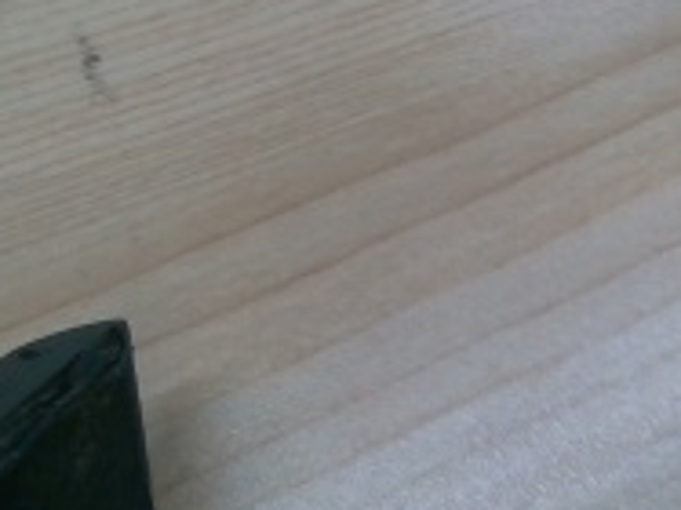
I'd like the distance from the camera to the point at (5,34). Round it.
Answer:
Its depth is about 14 cm.
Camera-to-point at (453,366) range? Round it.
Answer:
Looks like 10 cm.
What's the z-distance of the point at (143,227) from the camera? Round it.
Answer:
Estimated at 12 cm.
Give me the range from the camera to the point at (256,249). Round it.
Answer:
I'd estimate 11 cm.
